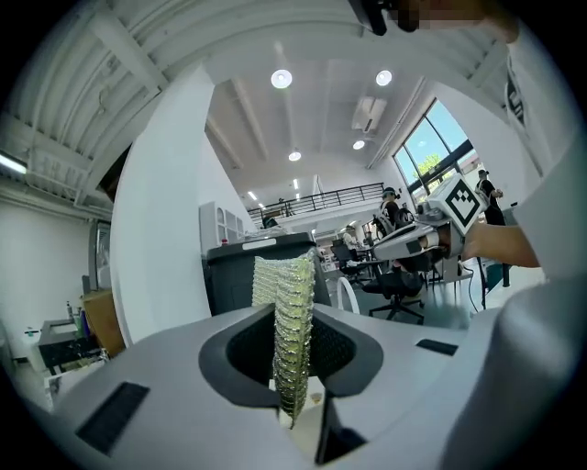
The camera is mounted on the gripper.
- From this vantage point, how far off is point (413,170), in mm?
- about 4272 mm
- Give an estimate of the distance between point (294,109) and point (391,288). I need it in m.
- about 6.006 m
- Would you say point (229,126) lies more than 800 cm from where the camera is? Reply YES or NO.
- NO
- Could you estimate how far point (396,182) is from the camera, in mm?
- about 5105 mm
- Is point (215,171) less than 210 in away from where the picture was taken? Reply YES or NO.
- YES
